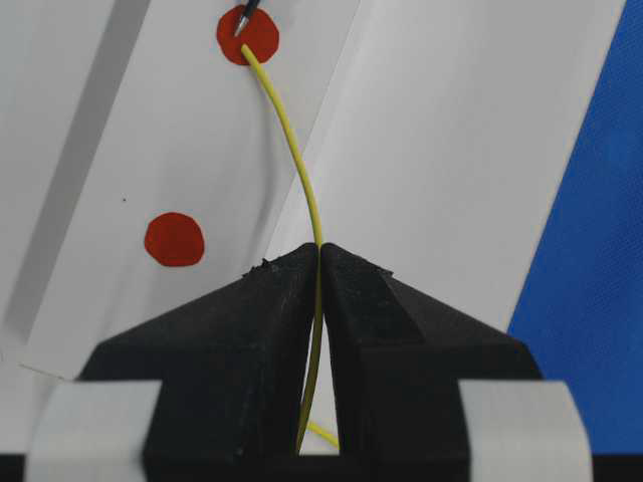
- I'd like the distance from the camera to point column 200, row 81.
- 178 millimetres
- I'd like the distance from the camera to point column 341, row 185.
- 206 millimetres
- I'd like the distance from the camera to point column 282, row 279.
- 118 millimetres
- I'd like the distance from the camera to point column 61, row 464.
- 63 millimetres
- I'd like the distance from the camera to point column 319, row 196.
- 206 millimetres
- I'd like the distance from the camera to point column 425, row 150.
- 209 millimetres
